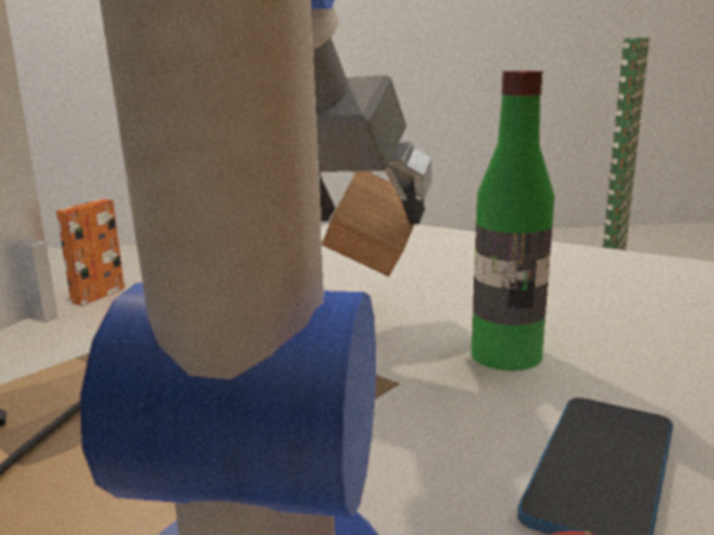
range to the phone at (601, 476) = 16 in
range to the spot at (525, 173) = 20 in
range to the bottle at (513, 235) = 20 in
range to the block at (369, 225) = 24 in
